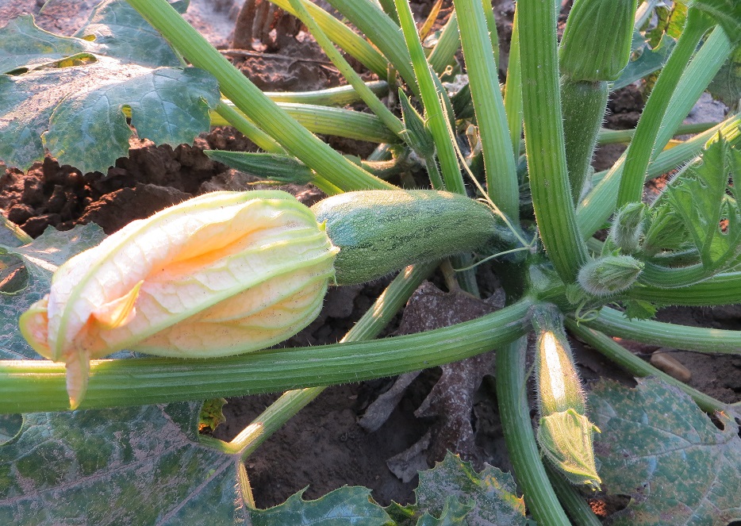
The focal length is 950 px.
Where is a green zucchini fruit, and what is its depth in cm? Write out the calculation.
Position in the image: (402, 230)
Edges: (328, 235), (507, 230)
Size in the image = √((507 − 328)² + (235 − 230)²) = 179 px
True size ≈ 7.3 cm
Distance = focal length × true size ÷ size in the image = 950 × 7.3 ÷ 179 = 38.7 cm
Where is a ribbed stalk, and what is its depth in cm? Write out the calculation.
Position in the image: (311, 393)
Edges: (225, 451), (435, 263)
Size in the image = √((435 − 225)² + (451 − 263)²) = 282 px
True size ≈ 12.9 cm
Distance = focal length × true size ÷ size in the image = 950 × 12.9 ÷ 282 = 43.5 cm
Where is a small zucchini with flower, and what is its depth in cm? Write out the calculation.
Position in the image: (237, 274)
Edges: (23, 329), (483, 206)
Size in the image = √((483 − 23)² + (329 − 206)²) = 476 px
True size ≈ 16.0 cm
Distance = focal length × true size ÷ size in the image = 950 × 16.0 ÷ 476 = 31.9 cm
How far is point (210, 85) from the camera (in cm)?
41.0
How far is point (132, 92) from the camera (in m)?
0.412
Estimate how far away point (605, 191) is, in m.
0.438
